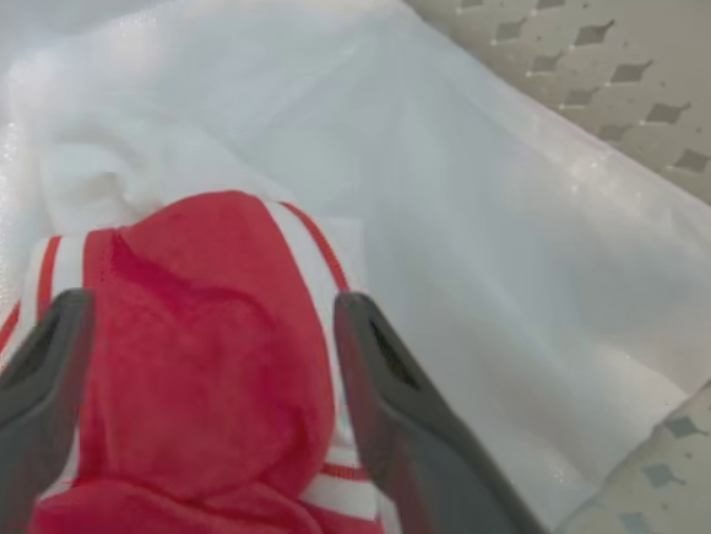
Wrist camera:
How much distance separates the camera from point (282, 189)? In inches, please. Format: JSON
=> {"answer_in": 6.6}
Is the gap between the camera and point (155, 141) smaller than 3.2 in? Format: JSON
=> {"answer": false}
Estimate how far from the lens point (16, 21) is. In inches, please. Format: JSON
=> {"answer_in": 5.7}
Tell me the distance from the camera to point (414, 64). In inches, please. Format: JSON
=> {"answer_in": 7.0}
